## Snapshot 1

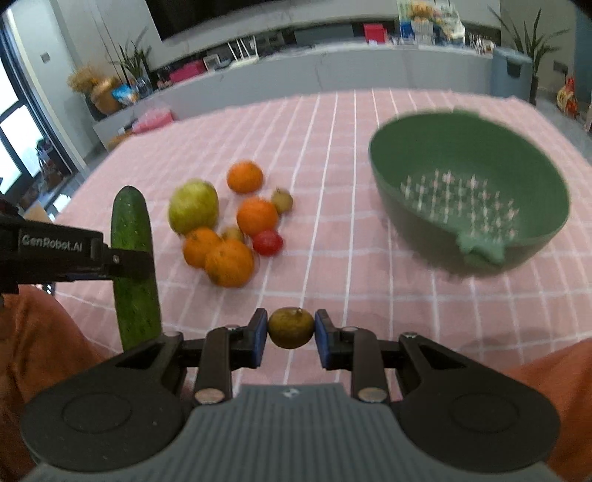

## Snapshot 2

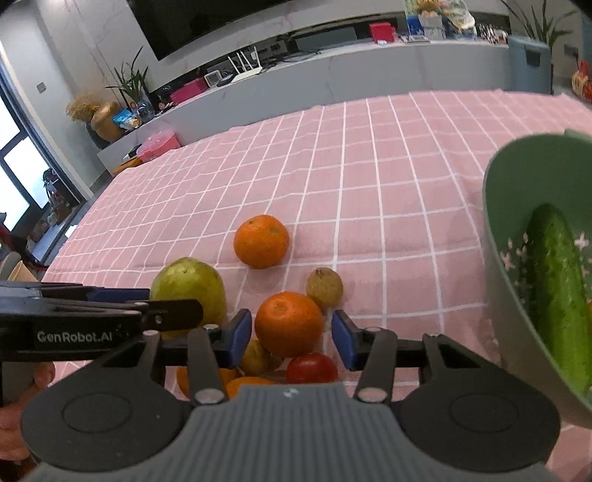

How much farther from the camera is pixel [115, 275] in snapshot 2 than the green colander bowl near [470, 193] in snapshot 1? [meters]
0.050 m
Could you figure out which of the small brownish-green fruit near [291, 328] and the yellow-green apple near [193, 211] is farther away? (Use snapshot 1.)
the yellow-green apple
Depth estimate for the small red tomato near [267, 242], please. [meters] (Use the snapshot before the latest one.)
0.268 m
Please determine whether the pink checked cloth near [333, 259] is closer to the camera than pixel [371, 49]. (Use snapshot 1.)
yes
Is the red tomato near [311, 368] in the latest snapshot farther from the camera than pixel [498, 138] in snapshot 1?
no
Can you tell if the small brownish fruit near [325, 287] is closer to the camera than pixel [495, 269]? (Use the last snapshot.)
no
